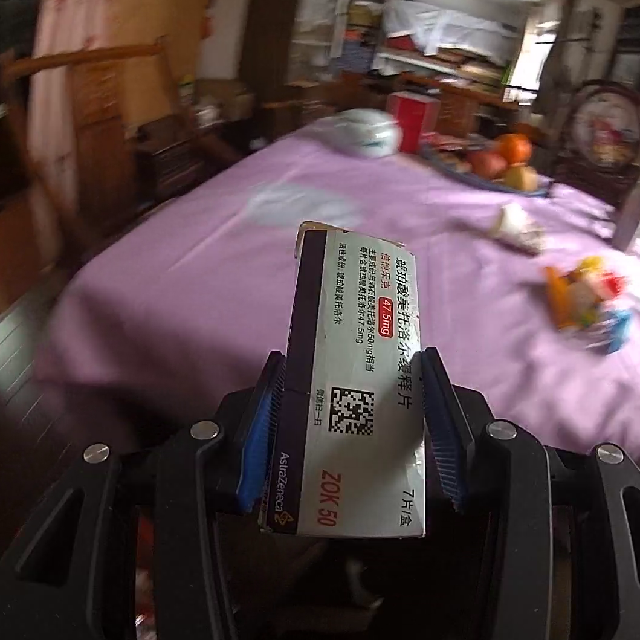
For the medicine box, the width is 4 cm.
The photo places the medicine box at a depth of 12 cm.
